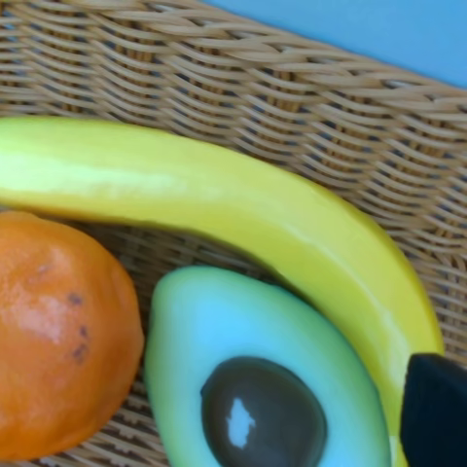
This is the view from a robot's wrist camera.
Q1. need to line the fingers up with the orange-tan basket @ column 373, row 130, which way, left or right?
A1. right

Q2. Find how much the orange-tan basket is above or below the end effector axis, per the wrist camera. Round it.
A2. 3 centimetres up

Q3. Fingertips to the orange, what's the distance? Round it.
A3. ~5 centimetres

Q4. Robot, how far are your fingertips from the curved yellow banana? Round it.
A4. ~9 centimetres

Q5. Distance the end effector must still advance to come level with the orange-tan basket? Round it.
A5. ~9 centimetres

